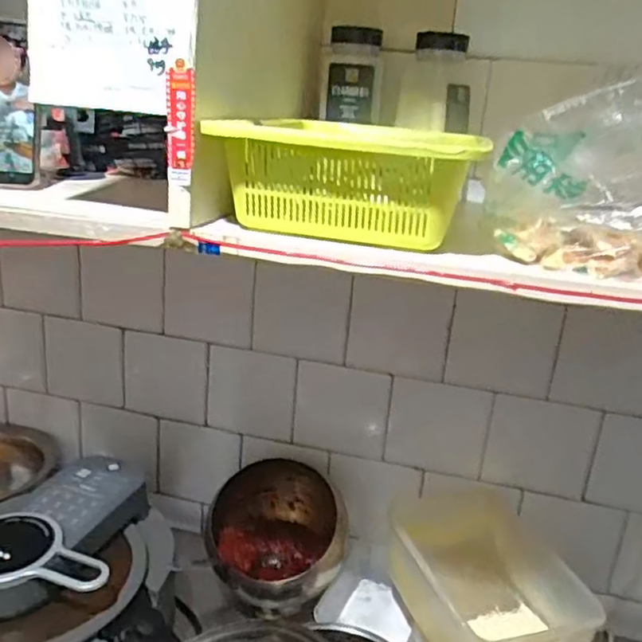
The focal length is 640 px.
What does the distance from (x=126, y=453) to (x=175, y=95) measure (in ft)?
2.624

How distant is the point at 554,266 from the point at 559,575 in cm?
56.4

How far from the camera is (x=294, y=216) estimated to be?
0.554m

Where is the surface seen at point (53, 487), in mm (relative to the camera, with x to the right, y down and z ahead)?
(-367, 229, 872)

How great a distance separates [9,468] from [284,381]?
0.535 metres

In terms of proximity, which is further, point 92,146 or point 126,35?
point 92,146

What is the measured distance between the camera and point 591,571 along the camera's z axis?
101.7cm

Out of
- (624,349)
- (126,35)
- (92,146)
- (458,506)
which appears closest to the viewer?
(126,35)

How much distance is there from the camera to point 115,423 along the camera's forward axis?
1140 millimetres

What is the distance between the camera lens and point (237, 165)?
54.4 cm

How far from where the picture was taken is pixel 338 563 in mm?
960

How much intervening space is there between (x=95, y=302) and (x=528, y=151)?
79.8 cm

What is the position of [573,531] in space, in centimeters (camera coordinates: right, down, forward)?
(40.1, 33.5, 101.1)

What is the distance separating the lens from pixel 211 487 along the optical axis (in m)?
1.111

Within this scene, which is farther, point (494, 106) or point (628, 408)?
point (628, 408)

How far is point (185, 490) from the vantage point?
1126mm

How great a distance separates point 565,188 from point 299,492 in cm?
76.1

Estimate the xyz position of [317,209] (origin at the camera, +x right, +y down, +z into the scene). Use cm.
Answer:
(-0.3, -9.6, 54.9)

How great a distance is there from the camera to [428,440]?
1.019 metres

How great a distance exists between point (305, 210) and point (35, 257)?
2.324ft

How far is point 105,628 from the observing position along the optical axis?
0.723m

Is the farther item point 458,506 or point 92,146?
point 458,506

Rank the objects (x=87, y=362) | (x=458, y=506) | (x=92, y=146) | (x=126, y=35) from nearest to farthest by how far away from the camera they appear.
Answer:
(x=126, y=35)
(x=92, y=146)
(x=458, y=506)
(x=87, y=362)
